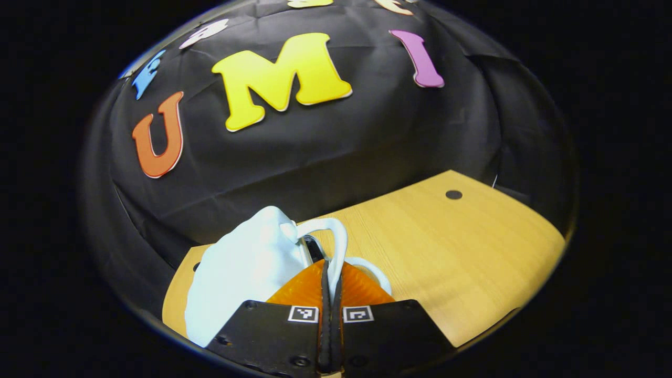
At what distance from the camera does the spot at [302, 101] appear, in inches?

About 13.9in

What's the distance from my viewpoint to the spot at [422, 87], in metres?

About 0.371m

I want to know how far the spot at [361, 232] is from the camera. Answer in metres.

About 0.394m

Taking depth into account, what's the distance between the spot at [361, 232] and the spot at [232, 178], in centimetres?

About 38.4cm

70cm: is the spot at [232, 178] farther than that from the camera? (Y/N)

N

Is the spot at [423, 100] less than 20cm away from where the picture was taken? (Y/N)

N

